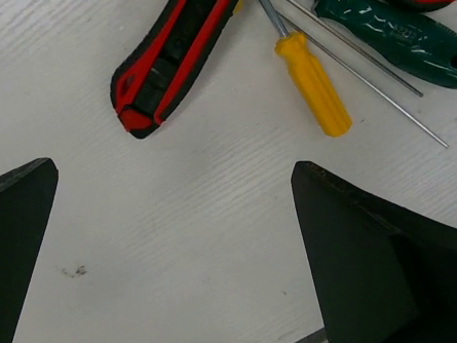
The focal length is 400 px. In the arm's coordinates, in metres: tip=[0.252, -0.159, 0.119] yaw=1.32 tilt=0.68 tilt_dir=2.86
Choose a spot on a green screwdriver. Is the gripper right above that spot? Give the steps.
Green screwdriver: pixel (414, 42)
Spot straight below the gripper: (175, 117)
Gap right in the picture ≈ 0.129 m
Gap up in the picture ≈ 0.046 m
Picture right, in the arm's axes = (cos(yaw), sin(yaw)) = (cos(1.32), sin(1.32)) = (0.248, 0.969)
Picture up, in the arm's axes = (-sin(yaw), cos(yaw)) = (-0.969, 0.248)
Move = gap right · picture right + gap up · picture up = 0.129 · (0.248, 0.969) + 0.046 · (-0.969, 0.248) = (-0.013, 0.136) m
Goal = tip + move = (0.252, -0.159) + (-0.013, 0.136) = (0.239, -0.023) m
Distance to move = √((-0.013)² + 0.136²) = 0.137 m
Lined up (within 0.02 m)? 0.137 ≥ 0.02, so no
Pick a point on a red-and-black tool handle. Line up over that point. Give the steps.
Red-and-black tool handle: pixel (158, 73)
Spot straight below the gripper: (175, 117)
Gap right in the picture ≈ -0.009 m
Gap up in the picture ≈ 0.030 m
Picture right, in the arm's axes = (cos(yaw), sin(yaw)) = (cos(1.32), sin(1.32)) = (0.248, 0.969)
Picture up, in the arm's axes = (-sin(yaw), cos(yaw)) = (-0.969, 0.248)
Move = gap right · picture right + gap up · picture up = -0.009 · (0.248, 0.969) + 0.030 · (-0.969, 0.248) = (-0.031, -0.001) m
Goal = tip + move = (0.252, -0.159) + (-0.031, -0.001) = (0.221, -0.160) m
Distance to move = √((-0.031)² + (-0.001)²) = 0.031 m
Lined up already (within 0.02 m)? 0.031 ≥ 0.02, so no
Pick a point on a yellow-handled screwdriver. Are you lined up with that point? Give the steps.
Yellow-handled screwdriver: pixel (307, 73)
Spot straight below the gripper: (175, 117)
Gap right in the picture ≈ 0.074 m
Gap up in the picture ≈ 0.029 m
Picture right, in the arm's axes = (cos(yaw), sin(yaw)) = (cos(1.32), sin(1.32)) = (0.248, 0.969)
Picture up, in the arm's axes = (-sin(yaw), cos(yaw)) = (-0.969, 0.248)
Move = gap right · picture right + gap up · picture up = 0.074 · (0.248, 0.969) + 0.029 · (-0.969, 0.248) = (-0.010, 0.079) m
Goal = tip + move = (0.252, -0.159) + (-0.010, 0.079) = (0.242, -0.080) m
Distance to move = √((-0.010)² + 0.079²) = 0.080 m
Lined up (within 0.02 m)? 0.080 ≥ 0.02, so no
